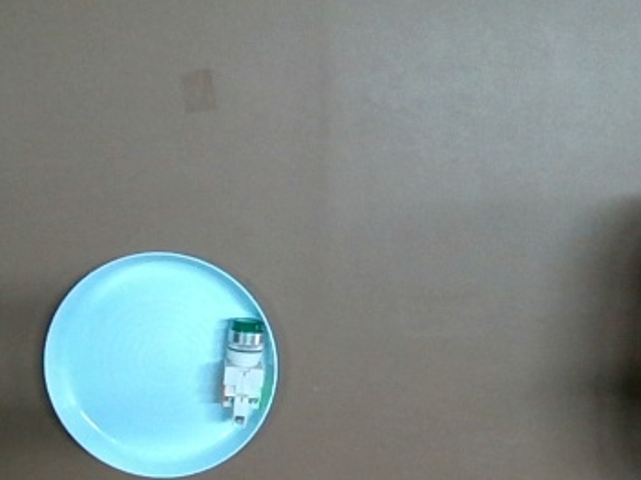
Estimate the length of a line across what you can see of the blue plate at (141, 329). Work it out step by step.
Real size ≈ 18.5 cm
Edge pixels: (44, 365), (276, 365)
Size in the image = 276 − 44 = 232 px
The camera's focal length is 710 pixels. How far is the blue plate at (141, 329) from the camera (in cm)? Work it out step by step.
Depth = focal length × real size / size in the image = 710 × 18.5 / 232 = 56.6 cm
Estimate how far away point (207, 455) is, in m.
0.582
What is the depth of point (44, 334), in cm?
57.3
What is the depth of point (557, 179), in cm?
54.8
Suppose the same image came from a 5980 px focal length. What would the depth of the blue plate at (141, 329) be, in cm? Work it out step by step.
Depth = focal length × real size / size in the image = 5980 × 18.5 / 232 = 476.9 cm
